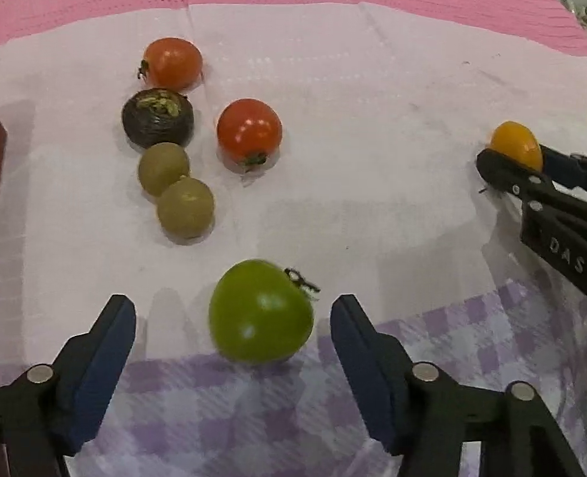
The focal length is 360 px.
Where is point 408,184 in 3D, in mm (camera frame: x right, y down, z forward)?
(62, -27, 186)

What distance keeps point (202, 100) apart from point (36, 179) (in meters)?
0.10

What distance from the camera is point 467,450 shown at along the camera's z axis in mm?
133

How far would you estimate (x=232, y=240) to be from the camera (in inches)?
6.17

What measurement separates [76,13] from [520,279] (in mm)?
367

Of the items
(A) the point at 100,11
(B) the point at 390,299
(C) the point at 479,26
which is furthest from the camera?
(C) the point at 479,26

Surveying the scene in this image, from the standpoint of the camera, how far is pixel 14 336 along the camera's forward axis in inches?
4.70

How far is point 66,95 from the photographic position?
0.579 ft

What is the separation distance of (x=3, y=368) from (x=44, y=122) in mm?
140

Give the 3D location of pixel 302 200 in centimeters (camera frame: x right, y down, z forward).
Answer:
(0.4, -1.8, 17.1)

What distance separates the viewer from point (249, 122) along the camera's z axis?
0.507 ft

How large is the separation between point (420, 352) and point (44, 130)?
22.7 centimetres

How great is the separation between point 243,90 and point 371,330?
0.16 meters

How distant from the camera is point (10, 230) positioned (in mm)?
138

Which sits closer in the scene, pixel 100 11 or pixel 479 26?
pixel 100 11

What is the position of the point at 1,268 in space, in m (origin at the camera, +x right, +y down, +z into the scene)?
(-0.135, 0.018, 0.129)

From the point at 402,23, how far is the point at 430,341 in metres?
0.25

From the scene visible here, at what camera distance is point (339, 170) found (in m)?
0.18

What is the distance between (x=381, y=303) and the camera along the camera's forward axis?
0.16 metres

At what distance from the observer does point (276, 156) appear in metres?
0.18

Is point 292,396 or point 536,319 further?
point 536,319

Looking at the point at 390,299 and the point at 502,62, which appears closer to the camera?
the point at 390,299

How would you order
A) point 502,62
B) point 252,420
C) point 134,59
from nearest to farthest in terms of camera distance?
point 252,420, point 134,59, point 502,62
